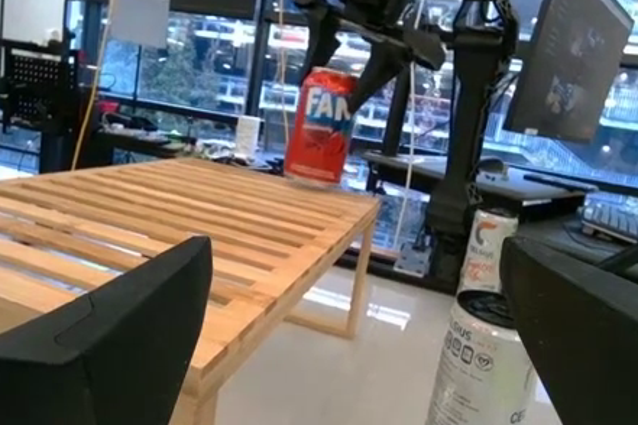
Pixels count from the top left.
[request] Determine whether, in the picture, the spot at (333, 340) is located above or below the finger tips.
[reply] below
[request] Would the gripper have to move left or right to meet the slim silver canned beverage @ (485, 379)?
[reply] right
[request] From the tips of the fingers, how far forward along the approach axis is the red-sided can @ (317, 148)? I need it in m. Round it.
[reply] 0.38
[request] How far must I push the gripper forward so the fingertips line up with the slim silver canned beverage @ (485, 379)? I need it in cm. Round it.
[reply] 12
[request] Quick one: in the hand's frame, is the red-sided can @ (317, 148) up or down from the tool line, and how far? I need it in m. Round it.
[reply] 0.09 down
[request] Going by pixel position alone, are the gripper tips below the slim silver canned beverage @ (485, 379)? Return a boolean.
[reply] false
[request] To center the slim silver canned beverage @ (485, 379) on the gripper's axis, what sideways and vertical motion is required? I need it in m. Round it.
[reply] 0.09 right, 0.15 down
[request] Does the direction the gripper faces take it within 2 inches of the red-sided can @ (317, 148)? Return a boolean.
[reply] false
